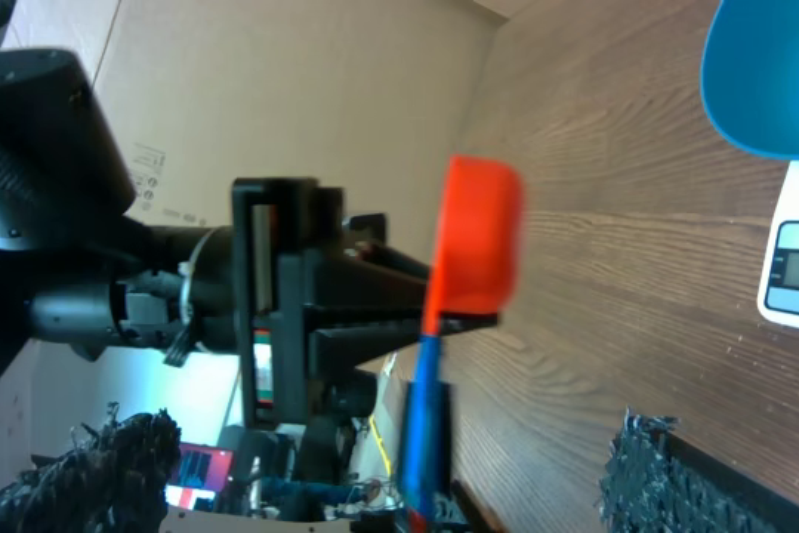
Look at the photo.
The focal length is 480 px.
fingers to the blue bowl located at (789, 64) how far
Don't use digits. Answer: thirty-three centimetres
